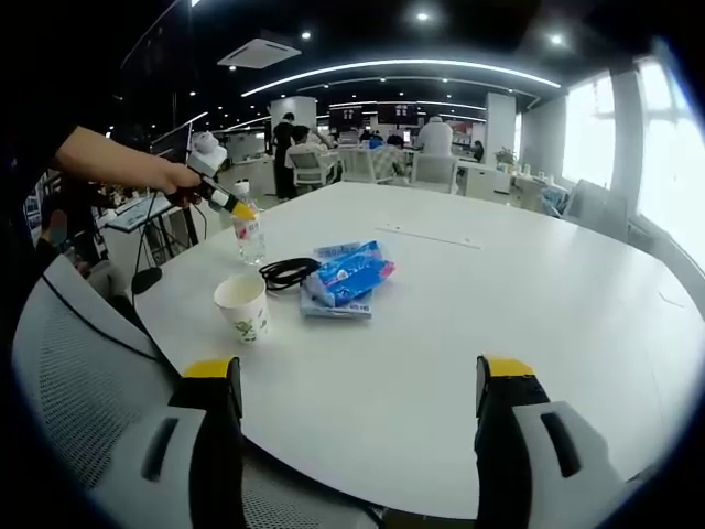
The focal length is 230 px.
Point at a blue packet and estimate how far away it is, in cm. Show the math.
Location: (348, 276)
Edge pixels: (313, 296), (382, 258)
Size in the image = sqrt((382 - 313)**2 + (296 - 258)**2) = 79 px
True size ~ 13.3 cm
Distance from the camera = focal length * true size / size in the image = 230 * 13.3 / 79 = 38.7 cm
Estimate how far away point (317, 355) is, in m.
0.275
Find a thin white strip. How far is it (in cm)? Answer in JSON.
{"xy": [390, 61], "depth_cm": 308.4}
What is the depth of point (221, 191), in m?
0.350
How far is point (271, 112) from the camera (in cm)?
499.7
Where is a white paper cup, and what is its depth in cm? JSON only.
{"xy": [240, 297], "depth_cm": 29.2}
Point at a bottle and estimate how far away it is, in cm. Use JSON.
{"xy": [248, 230], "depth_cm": 43.2}
